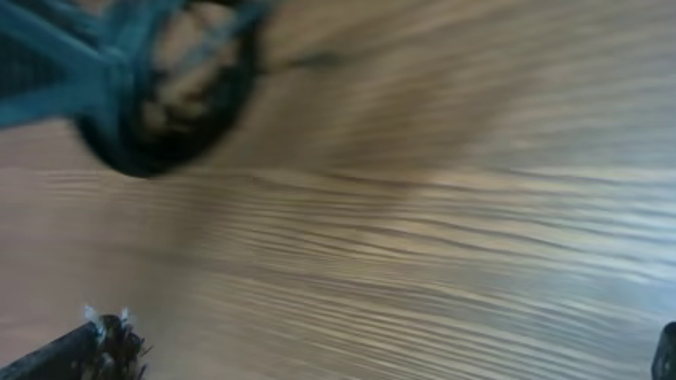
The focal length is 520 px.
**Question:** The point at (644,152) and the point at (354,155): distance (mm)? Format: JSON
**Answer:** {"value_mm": 180}

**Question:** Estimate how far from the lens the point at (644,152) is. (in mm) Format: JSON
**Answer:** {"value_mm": 238}

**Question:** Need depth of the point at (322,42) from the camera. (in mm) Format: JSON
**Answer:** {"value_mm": 394}

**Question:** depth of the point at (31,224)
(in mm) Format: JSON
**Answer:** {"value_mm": 632}

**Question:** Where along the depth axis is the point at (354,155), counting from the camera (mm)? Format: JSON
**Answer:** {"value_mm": 353}

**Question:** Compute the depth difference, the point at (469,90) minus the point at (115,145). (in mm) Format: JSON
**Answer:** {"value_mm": 109}

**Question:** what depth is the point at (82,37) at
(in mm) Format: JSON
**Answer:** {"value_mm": 183}

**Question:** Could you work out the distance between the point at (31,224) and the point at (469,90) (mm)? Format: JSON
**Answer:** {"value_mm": 539}

